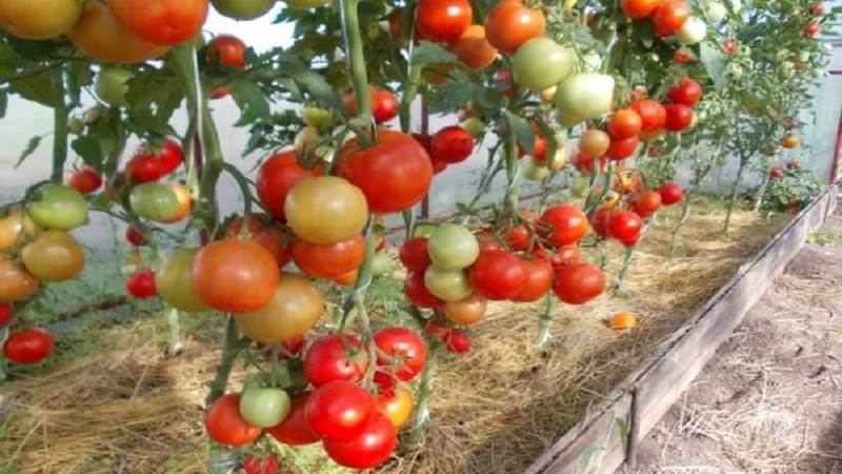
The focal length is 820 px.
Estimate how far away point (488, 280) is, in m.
0.934
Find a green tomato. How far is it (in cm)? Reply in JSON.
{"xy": [541, 63], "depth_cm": 91.6}
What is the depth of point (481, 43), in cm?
94.4
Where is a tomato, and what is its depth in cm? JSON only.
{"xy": [388, 172], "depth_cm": 63.8}
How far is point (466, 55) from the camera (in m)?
0.949
